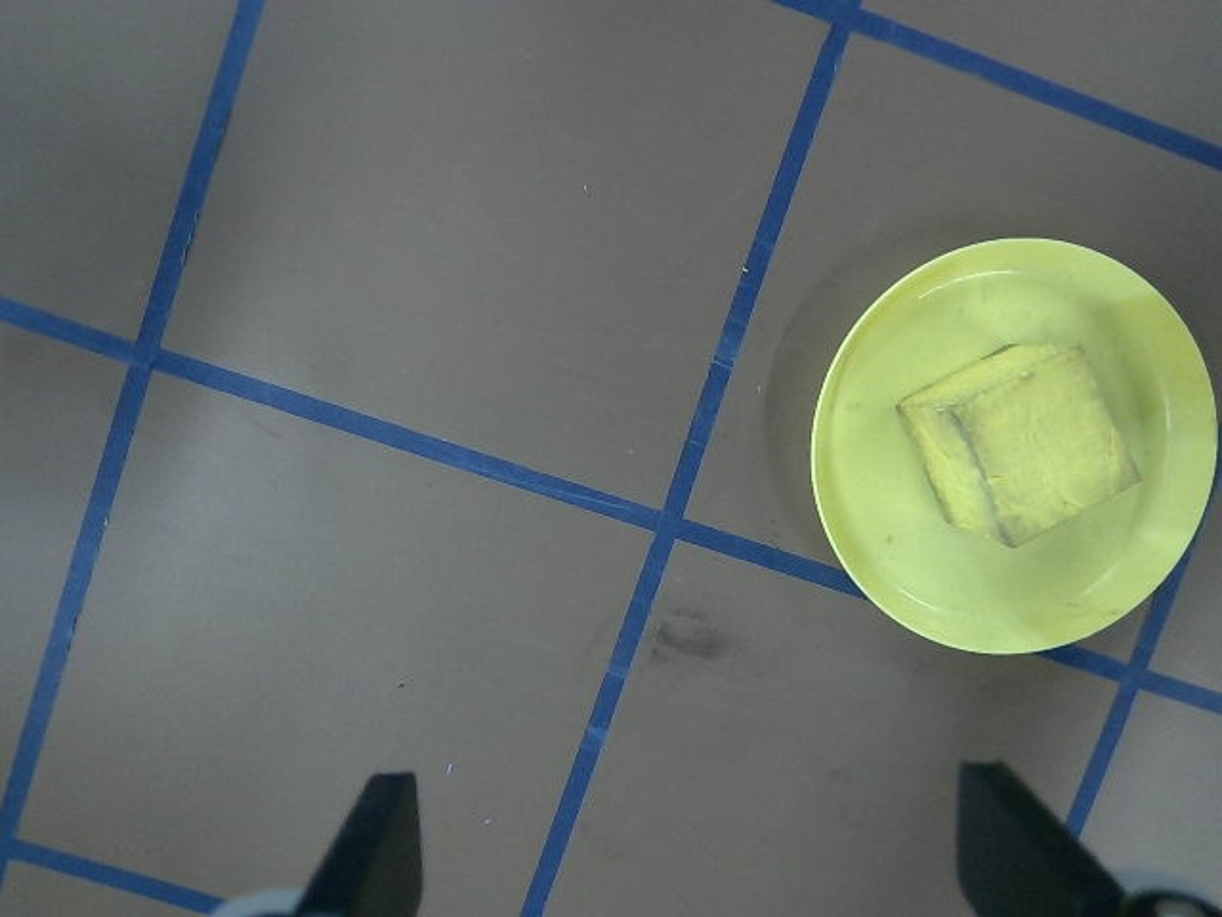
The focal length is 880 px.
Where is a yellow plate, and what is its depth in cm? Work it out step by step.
Position in the image: (974, 593)
Opposite edges: (866, 593), (1162, 297)
Apparent size = √((1162 − 866)² + (593 − 297)²) = 419 px
Physical size ≈ 18.4 cm
Distance from the camera = focal length × physical size / apparent size = 880 × 18.4 / 419 = 38.6 cm
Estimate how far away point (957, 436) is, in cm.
34.8
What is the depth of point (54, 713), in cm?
40.0
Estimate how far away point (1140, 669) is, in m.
0.423
